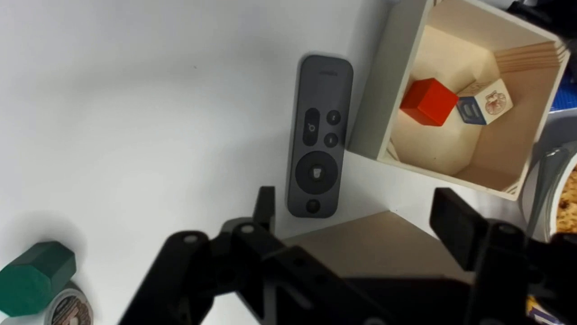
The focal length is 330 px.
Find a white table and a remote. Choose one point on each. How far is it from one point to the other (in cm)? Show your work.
White table: at (180, 158), depth ~ 27.5 cm
Remote: at (320, 99), depth ~ 28.2 cm
Difference across the image ~ 12.8 cm
Depth difference = 28.2 - 27.5 = 0.7 cm
Straight-line distance = sqrt(difference across the image**2 + depth difference**2) = sqrt(12.8**2 + 0.7**2) = 12.8 cm
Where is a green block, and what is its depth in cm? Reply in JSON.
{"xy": [38, 277], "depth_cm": 23.2}
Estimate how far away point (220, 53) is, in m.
0.268
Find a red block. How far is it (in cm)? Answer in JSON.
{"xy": [428, 101], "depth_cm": 27.4}
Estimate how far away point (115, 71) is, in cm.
25.6
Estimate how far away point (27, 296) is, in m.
0.230
